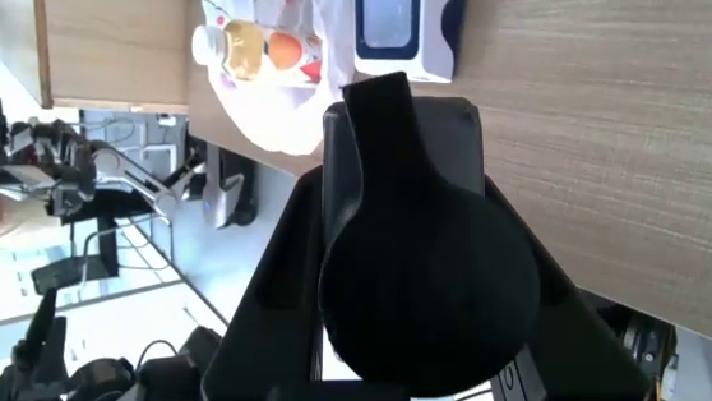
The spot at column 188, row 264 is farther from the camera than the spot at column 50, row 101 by 2.30 meters.
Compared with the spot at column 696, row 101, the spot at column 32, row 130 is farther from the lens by 1.53 meters.
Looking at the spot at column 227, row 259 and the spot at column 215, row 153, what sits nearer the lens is the spot at column 215, row 153.
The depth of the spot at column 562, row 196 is 0.35 meters.
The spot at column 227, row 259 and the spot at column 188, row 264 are 0.67 meters apart.
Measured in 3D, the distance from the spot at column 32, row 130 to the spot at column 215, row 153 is 0.76 meters.
